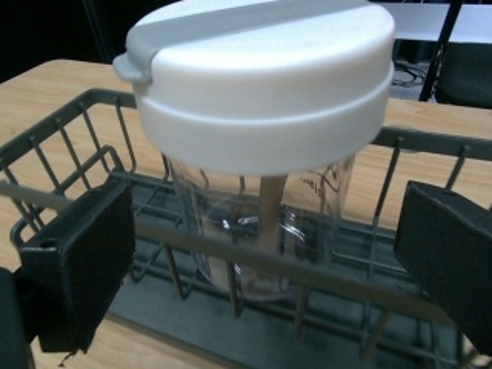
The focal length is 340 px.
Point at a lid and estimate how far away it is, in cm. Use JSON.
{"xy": [260, 76], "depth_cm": 7.7}
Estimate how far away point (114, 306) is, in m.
0.193
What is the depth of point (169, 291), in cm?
19.3
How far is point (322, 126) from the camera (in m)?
0.084
